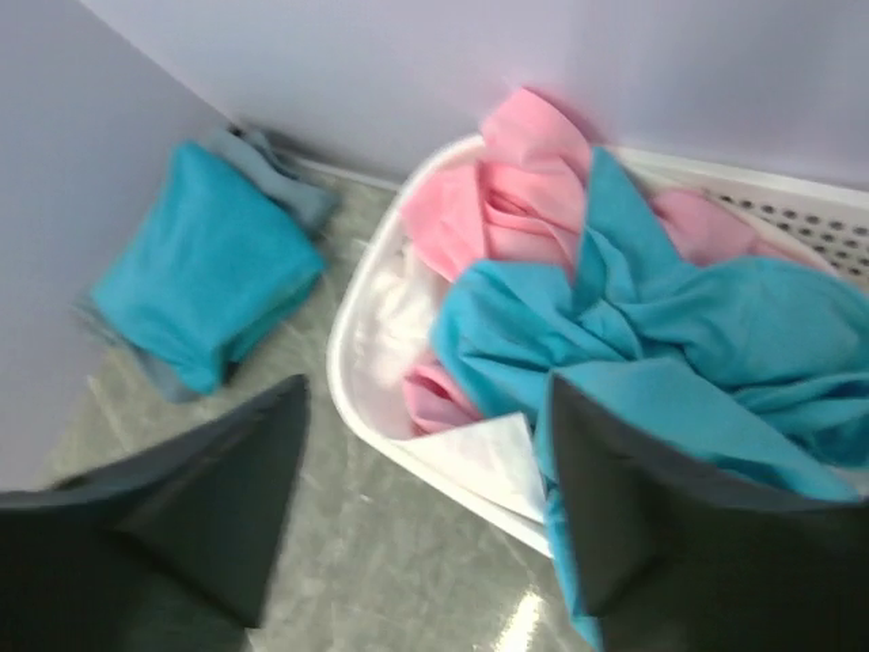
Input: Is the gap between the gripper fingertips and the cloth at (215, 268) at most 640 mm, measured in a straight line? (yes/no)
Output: Yes
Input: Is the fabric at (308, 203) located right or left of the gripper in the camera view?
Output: left
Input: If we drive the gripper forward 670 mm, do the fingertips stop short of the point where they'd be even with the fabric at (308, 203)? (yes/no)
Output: No
